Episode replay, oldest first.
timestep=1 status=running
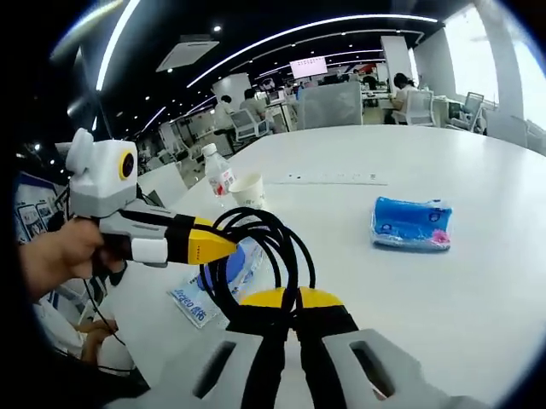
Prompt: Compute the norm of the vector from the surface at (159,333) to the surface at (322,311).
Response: About 317 mm.

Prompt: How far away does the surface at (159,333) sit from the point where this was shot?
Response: About 198 mm.

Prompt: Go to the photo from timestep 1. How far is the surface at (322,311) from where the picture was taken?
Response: About 80 mm.

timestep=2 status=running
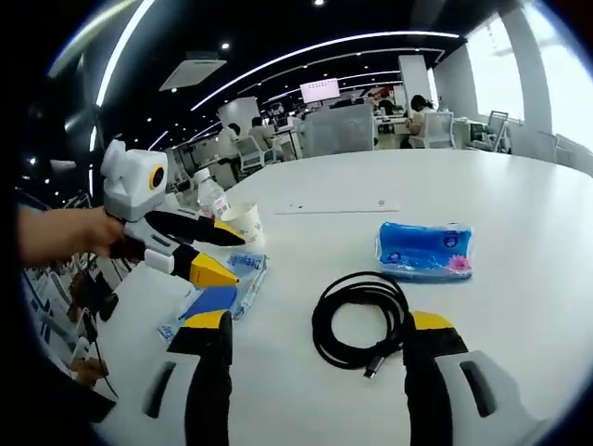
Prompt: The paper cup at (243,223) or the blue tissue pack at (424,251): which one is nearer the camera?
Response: The blue tissue pack.

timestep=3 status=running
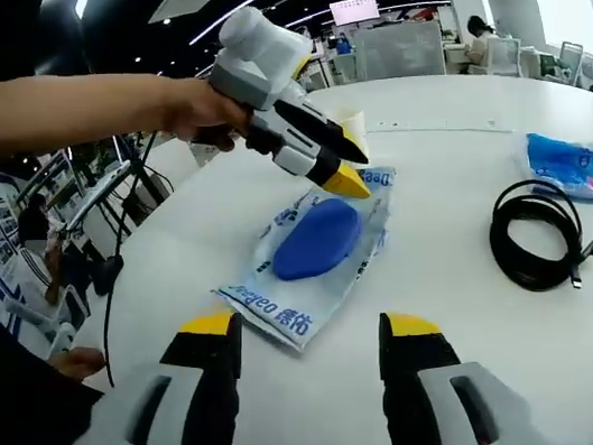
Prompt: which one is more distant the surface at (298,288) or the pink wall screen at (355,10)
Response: The pink wall screen at (355,10).

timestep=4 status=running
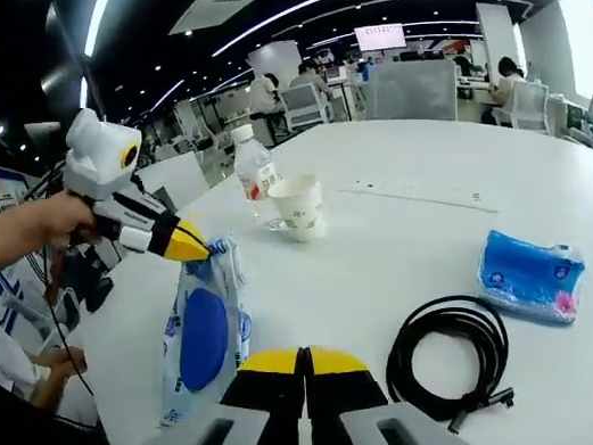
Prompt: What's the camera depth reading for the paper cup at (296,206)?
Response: About 327 mm.

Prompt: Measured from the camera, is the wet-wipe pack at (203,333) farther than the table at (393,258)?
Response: No.

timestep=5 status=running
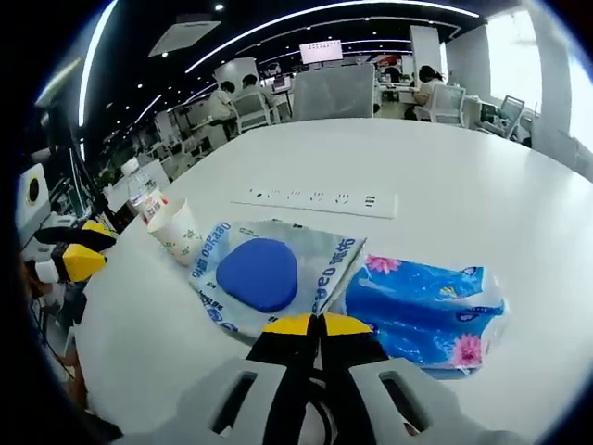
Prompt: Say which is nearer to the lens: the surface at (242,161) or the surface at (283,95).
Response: The surface at (242,161).

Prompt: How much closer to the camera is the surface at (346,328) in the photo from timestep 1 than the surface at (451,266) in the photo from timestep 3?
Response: 110 mm.

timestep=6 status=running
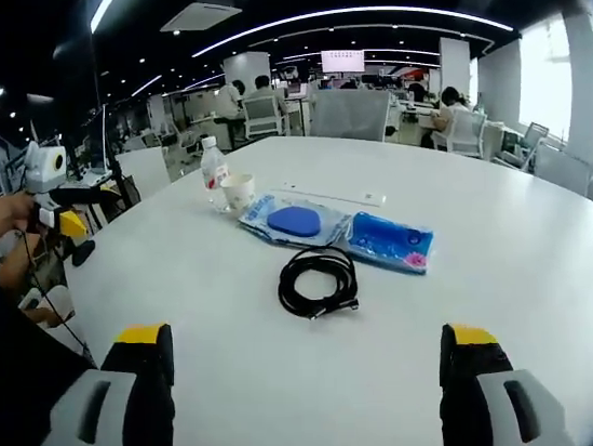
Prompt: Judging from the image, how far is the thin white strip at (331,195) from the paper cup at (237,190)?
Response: About 236 mm.

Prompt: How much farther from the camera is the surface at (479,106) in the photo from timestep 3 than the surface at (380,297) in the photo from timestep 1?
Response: 196 mm.

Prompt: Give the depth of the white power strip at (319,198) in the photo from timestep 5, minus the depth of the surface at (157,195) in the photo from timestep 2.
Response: 170 mm.

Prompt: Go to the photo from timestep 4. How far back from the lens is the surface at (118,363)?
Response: About 238 mm.

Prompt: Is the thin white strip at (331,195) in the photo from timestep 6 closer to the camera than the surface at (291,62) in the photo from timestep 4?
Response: Yes.

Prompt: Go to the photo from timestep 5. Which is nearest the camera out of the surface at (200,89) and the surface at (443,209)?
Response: The surface at (443,209).

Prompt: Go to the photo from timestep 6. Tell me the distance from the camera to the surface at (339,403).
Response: About 184 mm.

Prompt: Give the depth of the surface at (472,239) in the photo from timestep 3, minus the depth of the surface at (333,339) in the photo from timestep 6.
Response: -72 mm.

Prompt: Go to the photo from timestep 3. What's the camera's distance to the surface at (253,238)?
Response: About 305 mm.

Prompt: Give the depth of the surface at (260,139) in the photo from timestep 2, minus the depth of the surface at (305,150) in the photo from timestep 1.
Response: 2225 mm.

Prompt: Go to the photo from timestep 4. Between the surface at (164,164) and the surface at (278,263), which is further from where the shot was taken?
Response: The surface at (164,164).

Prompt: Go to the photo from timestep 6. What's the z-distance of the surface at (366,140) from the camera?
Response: About 1056 mm.

